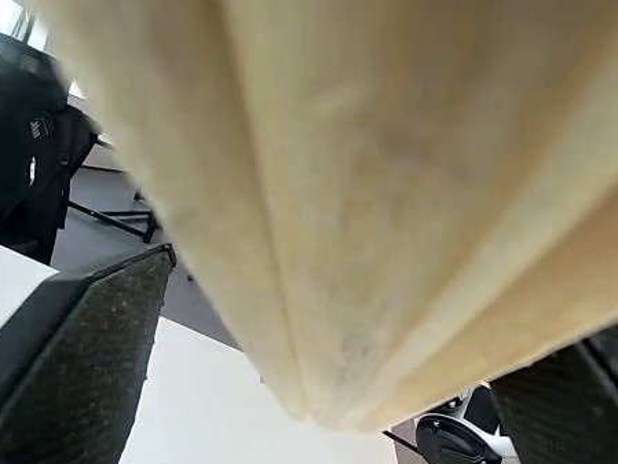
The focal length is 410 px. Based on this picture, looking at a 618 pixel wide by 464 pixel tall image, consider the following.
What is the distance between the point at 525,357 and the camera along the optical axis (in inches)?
2.62

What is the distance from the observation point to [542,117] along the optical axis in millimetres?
67

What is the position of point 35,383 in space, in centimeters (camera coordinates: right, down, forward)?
(-3.5, 1.9, 5.3)

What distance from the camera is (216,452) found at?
44.9cm

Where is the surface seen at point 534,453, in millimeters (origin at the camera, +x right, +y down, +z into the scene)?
(38, 37, 71)

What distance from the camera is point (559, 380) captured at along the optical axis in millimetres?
64

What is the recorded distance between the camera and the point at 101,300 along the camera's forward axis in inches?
2.70

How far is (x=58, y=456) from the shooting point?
0.186ft

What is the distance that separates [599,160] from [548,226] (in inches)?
0.60

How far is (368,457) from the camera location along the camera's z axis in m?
0.562

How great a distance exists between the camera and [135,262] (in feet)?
0.269

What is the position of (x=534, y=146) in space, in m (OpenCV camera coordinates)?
(0.034, -0.013, 0.063)

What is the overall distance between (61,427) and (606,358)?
0.075m

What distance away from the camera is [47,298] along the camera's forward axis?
6.4 centimetres

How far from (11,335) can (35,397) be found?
0.010m
